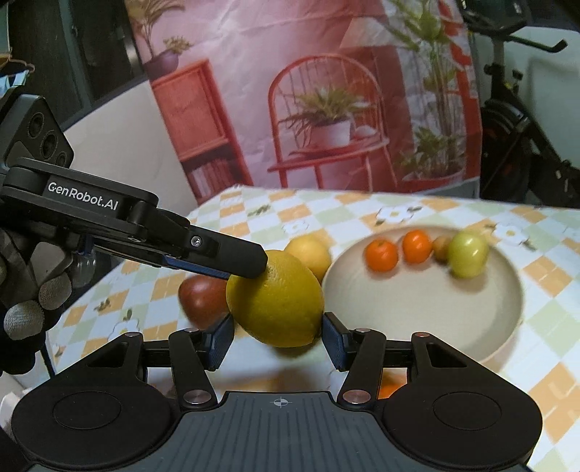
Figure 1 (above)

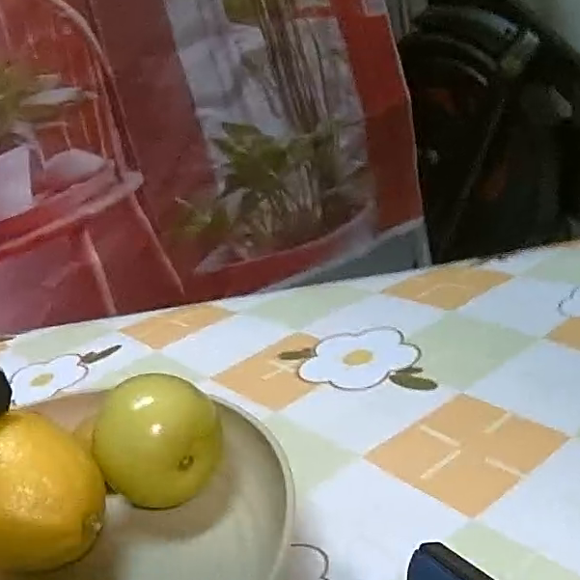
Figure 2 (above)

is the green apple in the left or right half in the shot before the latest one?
Right.
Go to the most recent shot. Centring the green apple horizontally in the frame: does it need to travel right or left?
Right.
